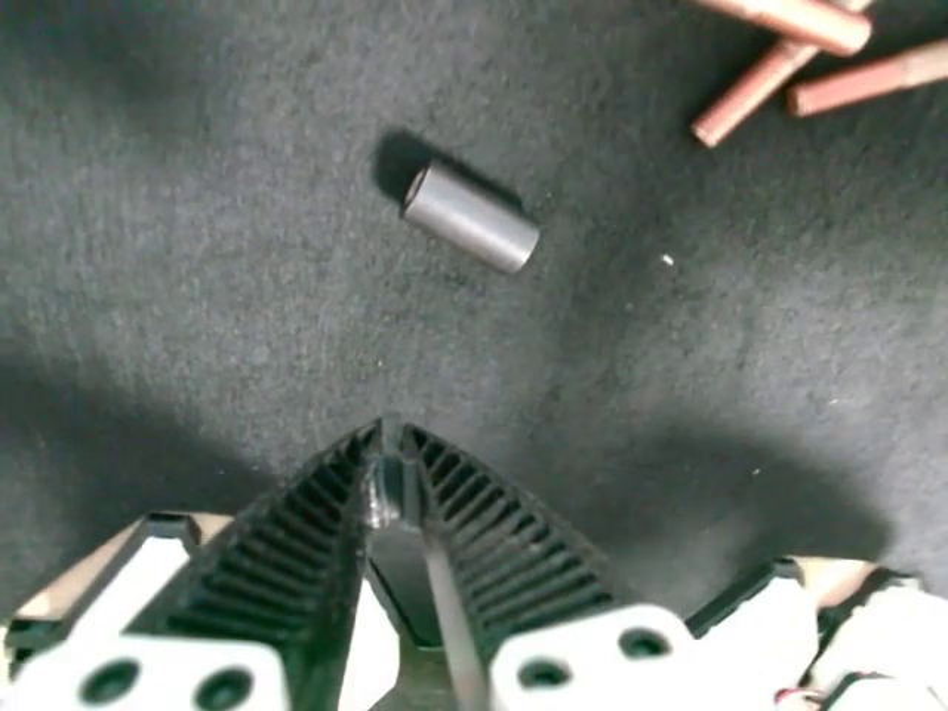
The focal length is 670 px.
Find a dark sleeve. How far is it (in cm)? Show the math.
Pixel: (471, 218)
Endpoints: (412, 181), (534, 247)
Size in the image = √((534 - 412)² + (247 - 181)²) = 139 px
Physical size ≈ 3.6 cm
Depth = focal length × physical size / size in the image = 670 × 3.6 / 139 = 17.4 cm
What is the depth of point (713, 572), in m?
0.240
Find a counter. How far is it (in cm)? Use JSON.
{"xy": [178, 296], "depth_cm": 19.0}
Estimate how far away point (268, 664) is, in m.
0.072
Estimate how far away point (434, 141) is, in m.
0.177
